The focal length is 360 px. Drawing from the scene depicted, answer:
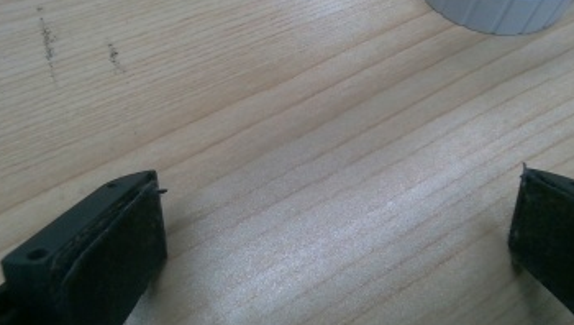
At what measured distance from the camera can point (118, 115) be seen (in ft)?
0.384

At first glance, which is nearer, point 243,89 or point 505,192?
point 505,192

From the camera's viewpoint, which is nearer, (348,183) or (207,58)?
(348,183)

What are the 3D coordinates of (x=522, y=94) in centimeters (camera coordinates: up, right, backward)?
(2.3, 7.8, -11.5)

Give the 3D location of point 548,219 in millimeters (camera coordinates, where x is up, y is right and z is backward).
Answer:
(-12, 55, -73)

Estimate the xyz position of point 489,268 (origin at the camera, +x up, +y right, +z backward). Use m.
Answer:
(-0.028, 0.053, -0.091)

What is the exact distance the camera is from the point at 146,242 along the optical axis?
0.257 feet

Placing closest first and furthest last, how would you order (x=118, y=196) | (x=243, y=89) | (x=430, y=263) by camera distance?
(x=118, y=196)
(x=430, y=263)
(x=243, y=89)

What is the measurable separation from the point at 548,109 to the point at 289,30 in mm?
92

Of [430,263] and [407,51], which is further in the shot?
[407,51]

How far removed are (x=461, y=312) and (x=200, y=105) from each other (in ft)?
0.315

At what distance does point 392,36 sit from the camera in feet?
0.421

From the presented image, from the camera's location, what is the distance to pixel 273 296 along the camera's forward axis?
3.56 inches

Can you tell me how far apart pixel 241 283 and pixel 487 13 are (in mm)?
120

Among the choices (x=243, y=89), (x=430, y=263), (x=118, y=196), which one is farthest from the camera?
(x=243, y=89)

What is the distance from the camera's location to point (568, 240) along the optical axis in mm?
69

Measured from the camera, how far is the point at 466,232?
0.313ft

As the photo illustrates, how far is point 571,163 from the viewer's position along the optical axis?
10.3 cm

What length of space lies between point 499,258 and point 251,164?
0.239ft

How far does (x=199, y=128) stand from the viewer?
0.373 feet

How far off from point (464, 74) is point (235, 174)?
84mm

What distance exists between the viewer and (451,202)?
9.9 cm

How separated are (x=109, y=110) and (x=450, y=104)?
4.39 inches
